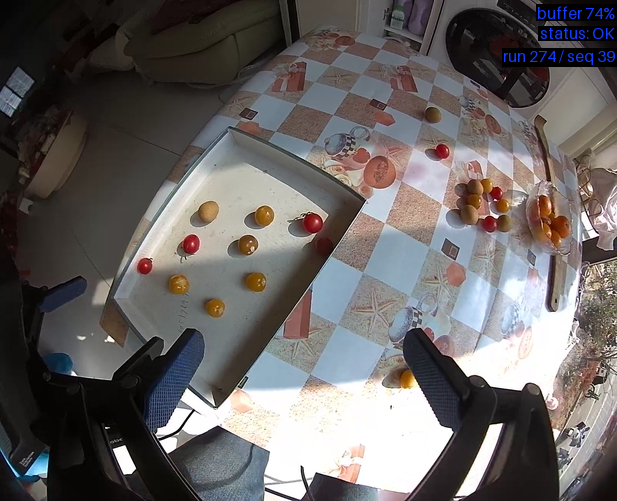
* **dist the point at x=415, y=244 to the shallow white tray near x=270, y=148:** 8 in.
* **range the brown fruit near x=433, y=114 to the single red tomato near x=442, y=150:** 3 in.
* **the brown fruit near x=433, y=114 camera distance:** 11 in.
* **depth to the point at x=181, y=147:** 39 in.
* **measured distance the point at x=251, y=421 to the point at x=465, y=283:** 13 in.
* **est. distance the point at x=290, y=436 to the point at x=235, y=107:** 19 in.
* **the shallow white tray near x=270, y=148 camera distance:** 11 in.
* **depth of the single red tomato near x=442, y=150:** 10 in.
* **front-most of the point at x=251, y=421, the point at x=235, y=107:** The point at x=251, y=421.
